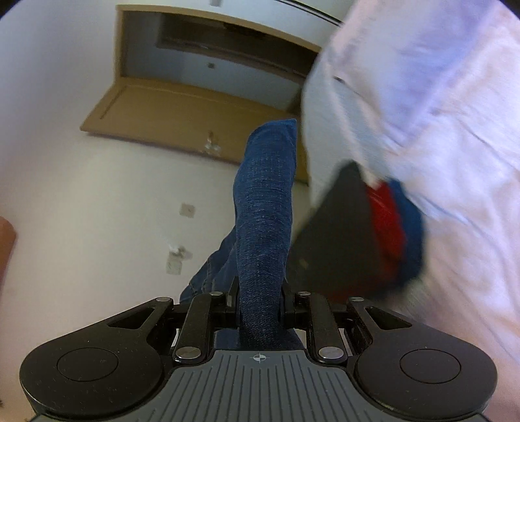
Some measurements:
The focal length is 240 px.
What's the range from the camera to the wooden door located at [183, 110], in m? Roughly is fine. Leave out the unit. 1.8
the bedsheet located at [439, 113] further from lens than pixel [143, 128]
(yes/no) No
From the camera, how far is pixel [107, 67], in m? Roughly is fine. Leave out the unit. 1.6
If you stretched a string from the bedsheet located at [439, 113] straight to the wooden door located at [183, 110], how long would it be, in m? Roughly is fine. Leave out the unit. 1.9
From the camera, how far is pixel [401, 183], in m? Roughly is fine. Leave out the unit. 0.4
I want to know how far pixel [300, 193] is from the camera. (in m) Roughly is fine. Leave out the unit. 2.0
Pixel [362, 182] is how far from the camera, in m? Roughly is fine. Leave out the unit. 0.4
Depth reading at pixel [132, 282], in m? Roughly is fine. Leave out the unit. 1.2
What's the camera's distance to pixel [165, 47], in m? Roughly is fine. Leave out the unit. 2.3
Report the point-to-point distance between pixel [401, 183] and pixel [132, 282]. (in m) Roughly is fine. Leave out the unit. 1.3
